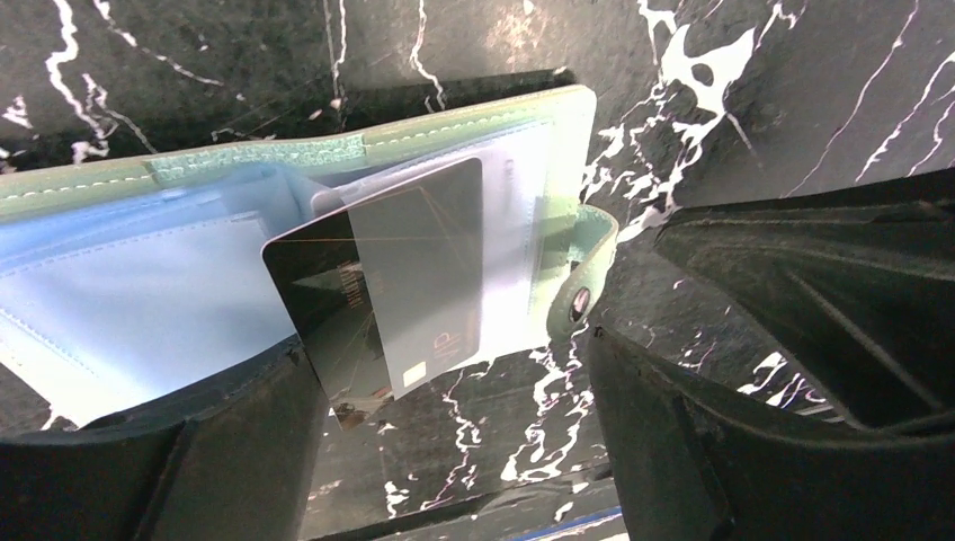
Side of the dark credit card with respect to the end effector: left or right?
Left.
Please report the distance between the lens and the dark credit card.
117 millimetres.
